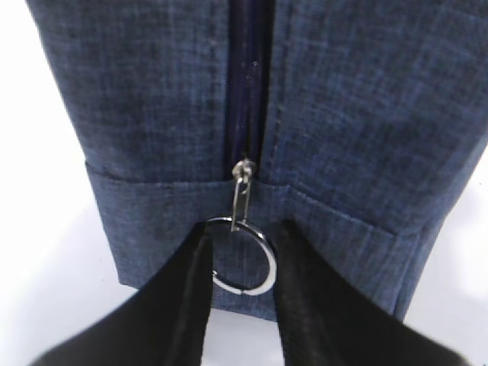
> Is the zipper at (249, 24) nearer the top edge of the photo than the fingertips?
yes
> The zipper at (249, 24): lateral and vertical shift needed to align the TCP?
0.1 inches to the right; 2.7 inches up
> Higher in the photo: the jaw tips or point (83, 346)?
the jaw tips
